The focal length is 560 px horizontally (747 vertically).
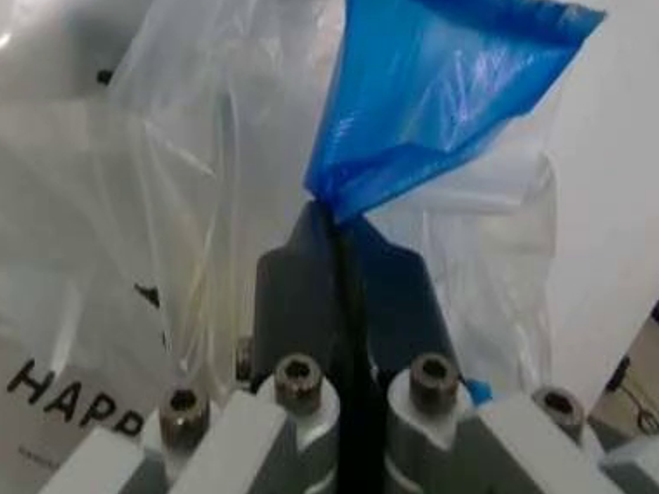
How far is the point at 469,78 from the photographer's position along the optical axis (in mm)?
119

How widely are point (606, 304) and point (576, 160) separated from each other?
0.509ft

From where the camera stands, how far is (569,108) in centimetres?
45.4

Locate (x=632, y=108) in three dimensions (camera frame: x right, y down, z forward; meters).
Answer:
(0.248, -0.086, 0.481)

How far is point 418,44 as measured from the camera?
0.12 m

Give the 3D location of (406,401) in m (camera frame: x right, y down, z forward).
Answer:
(0.012, 0.018, 0.088)

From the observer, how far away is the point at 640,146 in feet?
1.65

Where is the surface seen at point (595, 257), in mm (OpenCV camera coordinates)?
(246, 7, 543)

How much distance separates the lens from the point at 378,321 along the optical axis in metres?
0.10

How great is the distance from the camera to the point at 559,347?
58.0 centimetres

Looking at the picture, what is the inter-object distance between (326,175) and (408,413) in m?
0.05

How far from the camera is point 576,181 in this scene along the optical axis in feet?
1.61

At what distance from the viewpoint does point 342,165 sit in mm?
122

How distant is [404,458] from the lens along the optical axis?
88 millimetres
